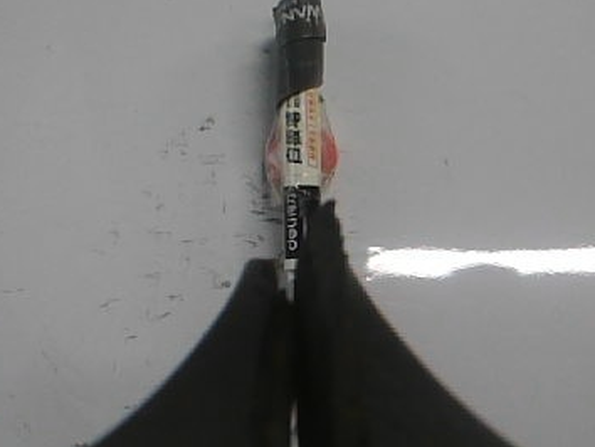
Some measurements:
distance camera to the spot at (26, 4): 36 centimetres
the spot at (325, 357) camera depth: 10 centimetres
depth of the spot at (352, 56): 35 centimetres
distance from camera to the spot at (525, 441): 33 centimetres
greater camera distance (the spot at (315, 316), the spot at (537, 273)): the spot at (537, 273)
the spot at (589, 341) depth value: 34 centimetres
